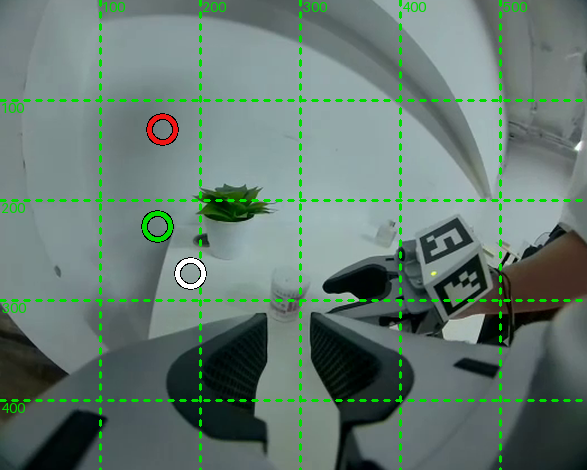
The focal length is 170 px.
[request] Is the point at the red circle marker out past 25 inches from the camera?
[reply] No
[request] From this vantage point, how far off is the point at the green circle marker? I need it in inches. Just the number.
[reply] 15.9
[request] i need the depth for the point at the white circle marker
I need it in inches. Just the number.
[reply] 11.5
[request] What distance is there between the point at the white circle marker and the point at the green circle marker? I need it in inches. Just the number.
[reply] 9.4
